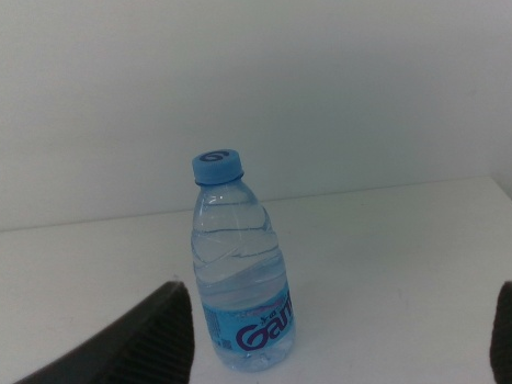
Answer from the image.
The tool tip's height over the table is 18.5 centimetres.
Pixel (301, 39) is 20.4 centimetres above the table.
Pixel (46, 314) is 0.0 centimetres above the table.
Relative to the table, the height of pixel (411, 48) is 17.9 centimetres.
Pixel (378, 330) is 0.0 centimetres above the table.
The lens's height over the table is 26.0 centimetres.
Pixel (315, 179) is 2.4 centimetres above the table.
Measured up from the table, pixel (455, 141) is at 5.6 centimetres.
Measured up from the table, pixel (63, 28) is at 24.8 centimetres.
